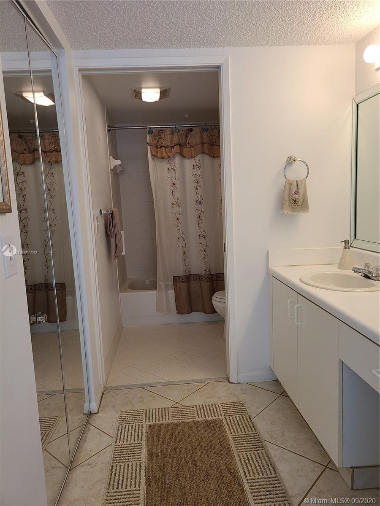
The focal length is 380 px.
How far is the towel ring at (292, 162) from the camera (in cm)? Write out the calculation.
Edge pixels: (283, 168), (309, 168)
Physical size ≈ 16.1 cm
Apparent size = 309 − 283 = 26 px
Depth = focal length × physical size ÷ apparent size = 380 × 16.1 ÷ 26 = 235.3 cm
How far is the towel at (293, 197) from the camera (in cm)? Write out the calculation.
Edge pixels: (295, 179), (295, 213)
Physical size ≈ 20.8 cm
Apparent size = 213 − 179 = 34 px
Depth = focal length × physical size ÷ apparent size = 380 × 20.8 ÷ 34 = 232.5 cm
